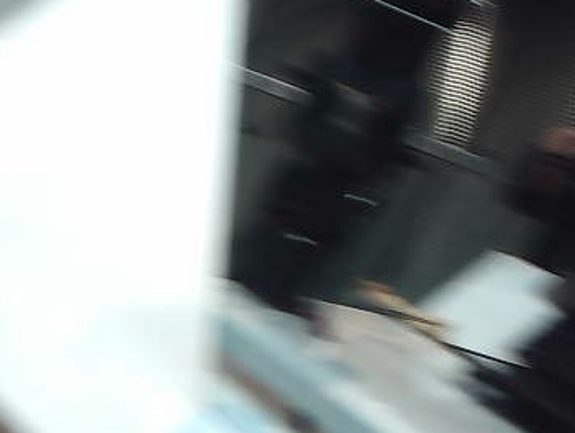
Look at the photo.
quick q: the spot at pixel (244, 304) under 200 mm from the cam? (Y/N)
N.

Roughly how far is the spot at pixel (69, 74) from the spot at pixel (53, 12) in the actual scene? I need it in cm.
8.2 cm.

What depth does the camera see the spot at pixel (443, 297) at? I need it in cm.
30.8 cm.

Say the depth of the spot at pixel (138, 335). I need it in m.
0.352 m.

